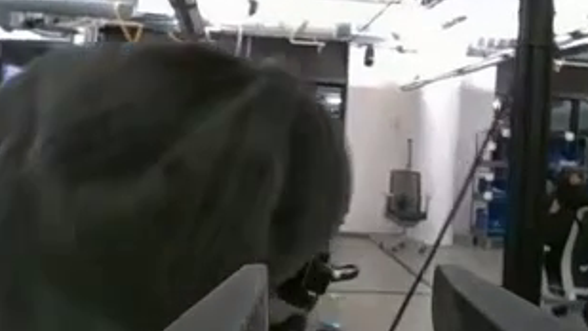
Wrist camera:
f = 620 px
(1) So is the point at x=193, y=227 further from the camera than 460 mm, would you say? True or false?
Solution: False.
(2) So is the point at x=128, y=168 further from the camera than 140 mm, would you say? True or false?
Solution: True.
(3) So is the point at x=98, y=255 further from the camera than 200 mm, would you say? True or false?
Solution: True.
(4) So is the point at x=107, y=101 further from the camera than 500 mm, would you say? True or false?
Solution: False.
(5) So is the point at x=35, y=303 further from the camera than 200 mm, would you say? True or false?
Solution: True.
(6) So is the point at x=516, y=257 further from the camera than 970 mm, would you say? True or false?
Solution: False.
